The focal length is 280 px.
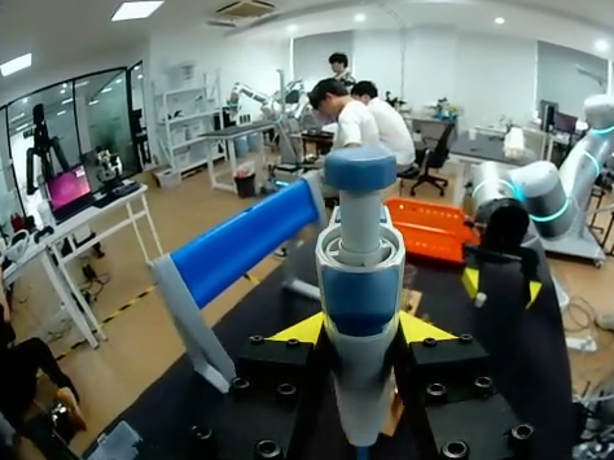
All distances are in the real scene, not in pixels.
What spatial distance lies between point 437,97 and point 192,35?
15.315 ft

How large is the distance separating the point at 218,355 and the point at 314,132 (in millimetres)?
2447

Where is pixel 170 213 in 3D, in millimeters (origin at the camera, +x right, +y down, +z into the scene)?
(-1643, -170, 2996)

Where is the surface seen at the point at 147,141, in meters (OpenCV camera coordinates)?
(-3.279, -1.638, 4.632)

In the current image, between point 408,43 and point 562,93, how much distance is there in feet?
10.310

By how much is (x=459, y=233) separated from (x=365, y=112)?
124.9 centimetres

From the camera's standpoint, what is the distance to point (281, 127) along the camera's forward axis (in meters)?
2.907

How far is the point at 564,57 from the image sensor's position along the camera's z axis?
2.489m

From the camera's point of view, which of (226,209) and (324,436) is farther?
(226,209)

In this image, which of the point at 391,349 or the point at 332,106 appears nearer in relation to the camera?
the point at 391,349

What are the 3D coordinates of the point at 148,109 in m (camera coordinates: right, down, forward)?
(-2.838, -1.947, 3.841)

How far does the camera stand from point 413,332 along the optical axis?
8.1 centimetres

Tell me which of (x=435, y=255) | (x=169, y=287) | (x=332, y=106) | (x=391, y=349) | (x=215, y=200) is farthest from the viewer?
(x=215, y=200)

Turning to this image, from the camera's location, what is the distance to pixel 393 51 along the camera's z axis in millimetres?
4278

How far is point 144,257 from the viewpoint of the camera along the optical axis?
2.213m

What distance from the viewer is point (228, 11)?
118.50 inches

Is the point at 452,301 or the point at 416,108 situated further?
the point at 416,108

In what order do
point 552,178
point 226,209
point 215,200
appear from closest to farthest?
point 552,178 → point 226,209 → point 215,200

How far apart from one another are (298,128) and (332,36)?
11.381ft

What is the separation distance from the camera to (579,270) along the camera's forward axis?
137.2cm

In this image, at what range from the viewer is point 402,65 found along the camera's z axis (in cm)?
431.0

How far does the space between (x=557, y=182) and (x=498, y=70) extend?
4.896m

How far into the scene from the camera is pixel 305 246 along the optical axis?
76.5 cm
